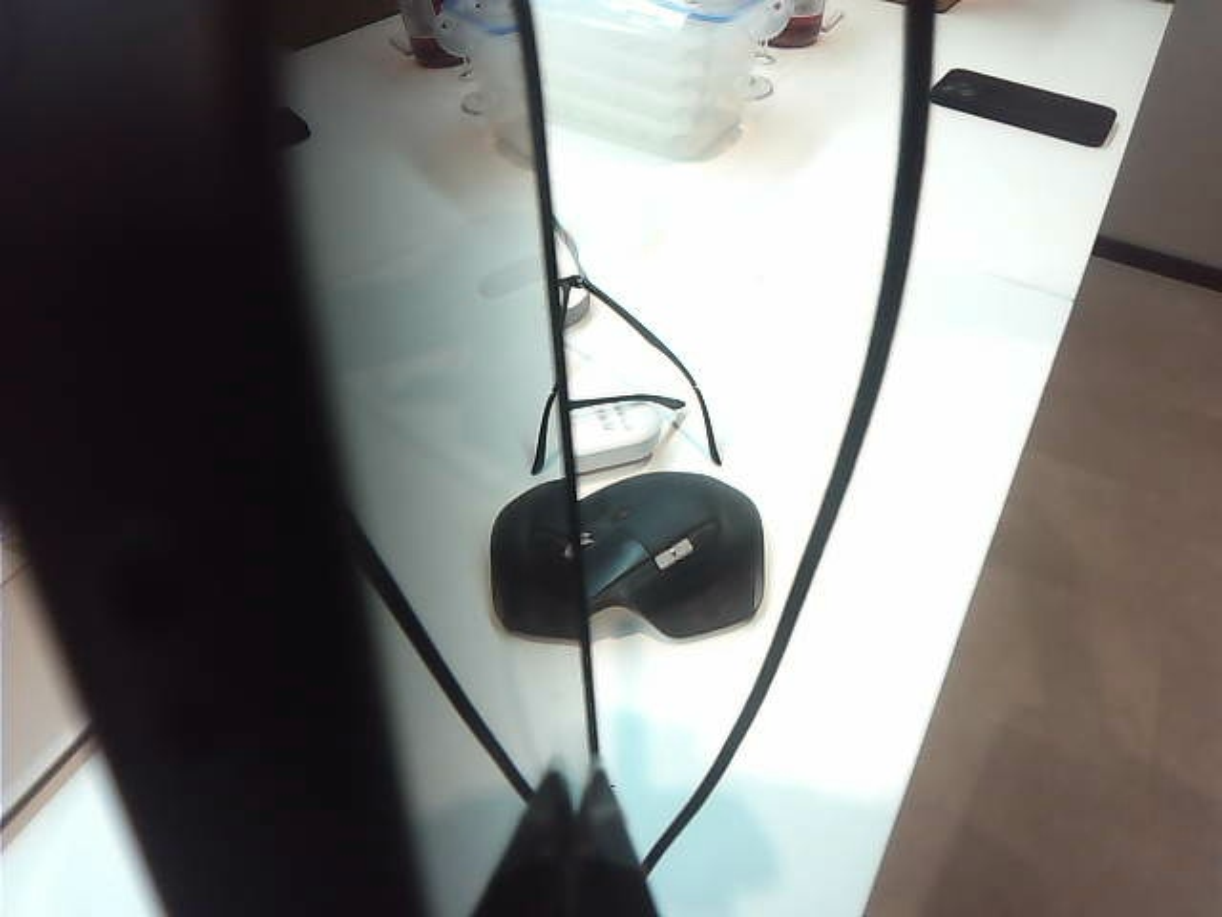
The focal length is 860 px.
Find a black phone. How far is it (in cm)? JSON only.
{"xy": [1072, 119], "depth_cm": 83.3}
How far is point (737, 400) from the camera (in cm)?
50.9
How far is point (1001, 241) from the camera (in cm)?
66.5
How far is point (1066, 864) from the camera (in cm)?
105.3
